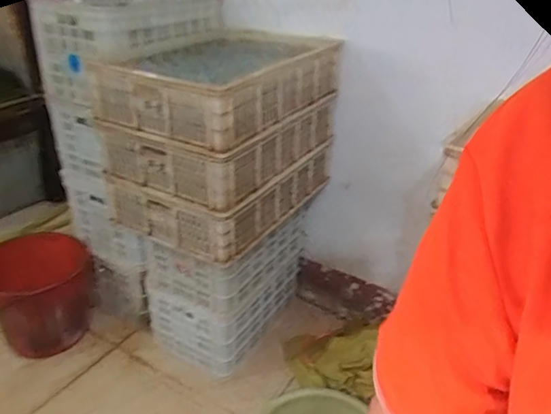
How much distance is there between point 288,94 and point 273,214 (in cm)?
36.2

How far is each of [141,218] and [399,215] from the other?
884 millimetres

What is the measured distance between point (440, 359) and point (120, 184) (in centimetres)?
121.1

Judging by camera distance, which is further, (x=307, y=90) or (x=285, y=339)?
(x=285, y=339)

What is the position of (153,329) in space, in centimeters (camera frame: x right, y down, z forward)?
(-44.7, 44.9, 179.6)

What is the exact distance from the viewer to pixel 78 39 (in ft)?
4.061

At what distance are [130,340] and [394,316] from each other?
1681mm

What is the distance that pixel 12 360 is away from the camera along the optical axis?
1.863m

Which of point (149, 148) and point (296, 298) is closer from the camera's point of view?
point (149, 148)

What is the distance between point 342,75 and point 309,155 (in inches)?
12.84

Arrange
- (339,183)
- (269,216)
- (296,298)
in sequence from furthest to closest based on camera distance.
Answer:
(296,298) > (339,183) > (269,216)

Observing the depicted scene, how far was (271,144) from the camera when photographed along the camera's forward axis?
4.490 ft

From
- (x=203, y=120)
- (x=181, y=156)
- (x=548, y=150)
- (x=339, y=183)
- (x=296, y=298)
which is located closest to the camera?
(x=548, y=150)

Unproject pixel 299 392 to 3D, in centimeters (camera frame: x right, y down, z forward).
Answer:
(7.6, 58.5, 155.0)

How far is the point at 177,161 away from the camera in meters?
1.261

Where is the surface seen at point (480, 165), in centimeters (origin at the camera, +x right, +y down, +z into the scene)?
(10.7, -2.2, 25.5)

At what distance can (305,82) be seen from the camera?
1.499 m

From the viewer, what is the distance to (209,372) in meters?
1.749

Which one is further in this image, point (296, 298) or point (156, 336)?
point (296, 298)

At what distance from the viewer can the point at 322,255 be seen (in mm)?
2050

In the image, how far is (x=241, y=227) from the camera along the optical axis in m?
1.361

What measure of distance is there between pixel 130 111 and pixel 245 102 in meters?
0.337

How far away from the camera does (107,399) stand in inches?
66.18
